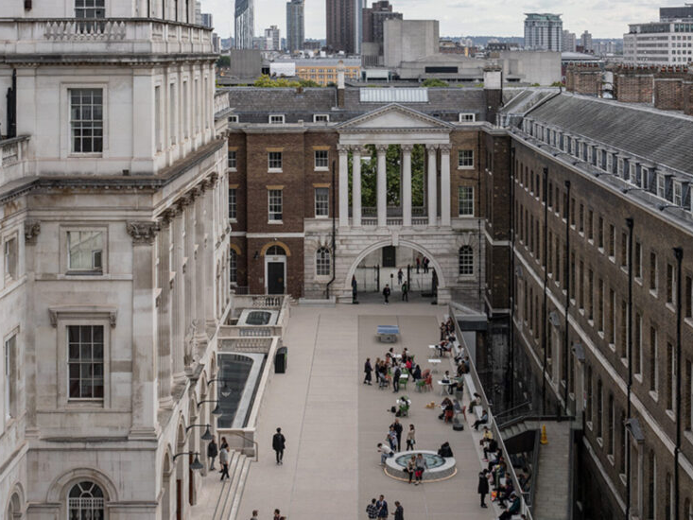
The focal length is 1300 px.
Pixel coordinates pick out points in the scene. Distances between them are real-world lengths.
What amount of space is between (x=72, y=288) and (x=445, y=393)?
107 ft

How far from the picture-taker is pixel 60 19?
38.4 meters

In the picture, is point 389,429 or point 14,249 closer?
point 14,249

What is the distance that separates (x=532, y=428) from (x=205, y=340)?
17.6 meters

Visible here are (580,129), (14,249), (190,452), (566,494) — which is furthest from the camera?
(580,129)

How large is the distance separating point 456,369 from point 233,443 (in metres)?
20.0

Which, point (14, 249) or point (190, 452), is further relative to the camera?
point (190, 452)

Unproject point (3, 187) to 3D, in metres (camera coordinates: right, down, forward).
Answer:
(-9.24, -1.95, 35.24)

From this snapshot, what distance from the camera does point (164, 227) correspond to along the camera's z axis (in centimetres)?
4087

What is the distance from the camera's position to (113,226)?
1504 inches

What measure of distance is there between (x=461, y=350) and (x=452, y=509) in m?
26.0

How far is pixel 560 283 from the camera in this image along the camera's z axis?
65216 mm

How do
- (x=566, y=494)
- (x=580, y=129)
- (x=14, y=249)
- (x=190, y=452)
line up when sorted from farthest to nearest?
1. (x=580, y=129)
2. (x=566, y=494)
3. (x=190, y=452)
4. (x=14, y=249)

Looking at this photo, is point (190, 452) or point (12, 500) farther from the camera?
point (190, 452)

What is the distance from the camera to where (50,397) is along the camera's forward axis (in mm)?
38265

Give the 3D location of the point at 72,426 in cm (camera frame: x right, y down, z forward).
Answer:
(-807, 491, 3847)

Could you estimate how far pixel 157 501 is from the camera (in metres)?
39.0

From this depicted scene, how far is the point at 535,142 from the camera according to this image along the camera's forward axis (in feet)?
242

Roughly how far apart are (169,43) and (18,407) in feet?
41.4

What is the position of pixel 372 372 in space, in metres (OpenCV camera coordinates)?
(1.41, 6.17, 71.67)

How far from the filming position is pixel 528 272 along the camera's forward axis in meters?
77.0

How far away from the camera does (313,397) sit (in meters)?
67.0

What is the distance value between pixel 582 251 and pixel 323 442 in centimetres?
1448
